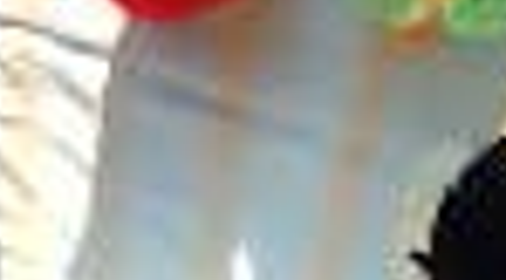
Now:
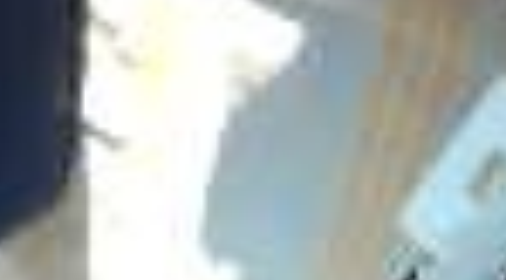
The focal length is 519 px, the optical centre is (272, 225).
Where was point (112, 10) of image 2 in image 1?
[3, 58]
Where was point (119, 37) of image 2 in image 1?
[5, 72]
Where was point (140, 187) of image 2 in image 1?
[20, 145]
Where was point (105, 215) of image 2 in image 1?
[3, 167]
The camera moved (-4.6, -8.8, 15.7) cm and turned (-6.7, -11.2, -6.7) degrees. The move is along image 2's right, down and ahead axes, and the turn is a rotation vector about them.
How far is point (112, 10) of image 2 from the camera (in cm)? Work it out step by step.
Same point in image 1: (3, 58)
Lens distortion: too large to triangulate
Depth: about 13.4 cm
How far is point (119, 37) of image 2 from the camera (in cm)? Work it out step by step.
Same point in image 1: (5, 72)
Lens distortion: too large to triangulate
Depth: about 13.7 cm
